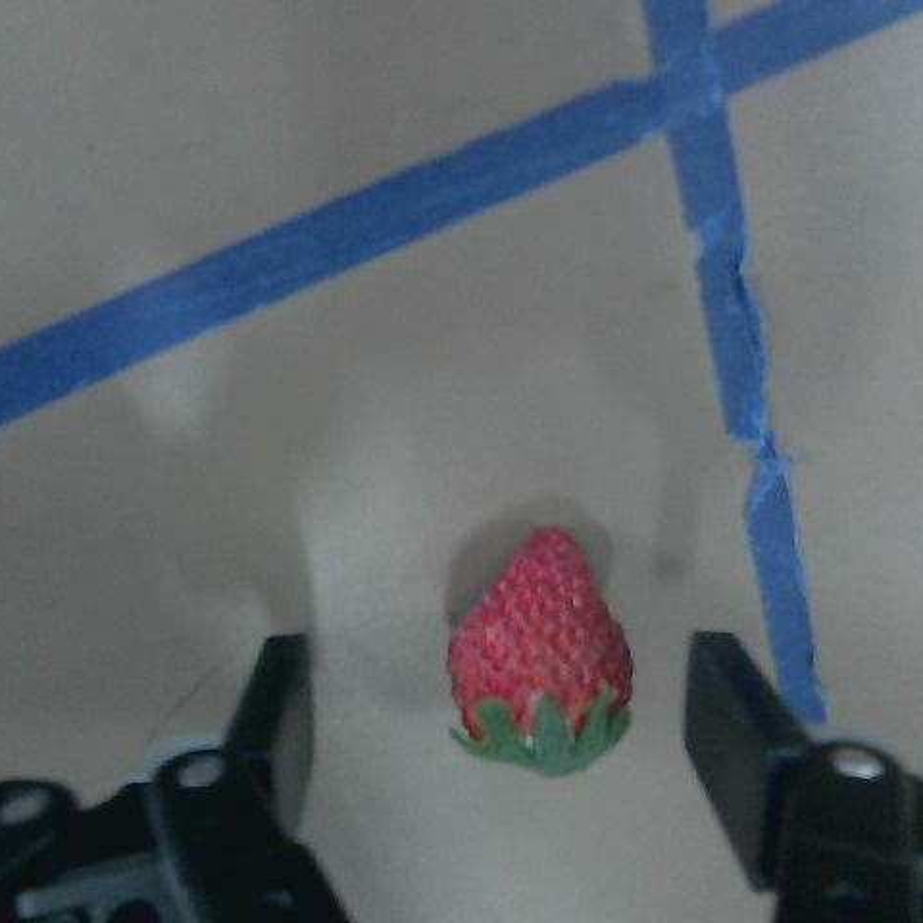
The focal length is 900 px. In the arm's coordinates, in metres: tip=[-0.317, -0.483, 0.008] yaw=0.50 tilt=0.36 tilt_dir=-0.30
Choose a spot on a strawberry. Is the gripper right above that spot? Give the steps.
Strawberry: pixel (539, 658)
Going straight down, the gripper lands at: (500, 677)
Error right in the picture: about 0.001 m
Error up in the picture: about 0.015 m
Picture right, in the arm's axes = (cos(yaw), sin(yaw)) = (cos(0.50), sin(0.50)) = (0.878, 0.479)
Picture up, in the arm's axes = (-sin(yaw), cos(yaw)) = (-0.479, 0.878)
Move = error right * picture right + error up * picture up = 0.001 * (0.878, 0.479) + 0.015 * (-0.479, 0.878) = (-0.006, 0.014) m
Target = tip + move = (-0.317, -0.483) + (-0.006, 0.014) = (-0.323, -0.469) m
Length of the move = sqrt((-0.006)^2 + 0.014^2) = 0.015 m
Lined up (within 0.02 m)? 0.015 < 0.02, so yes
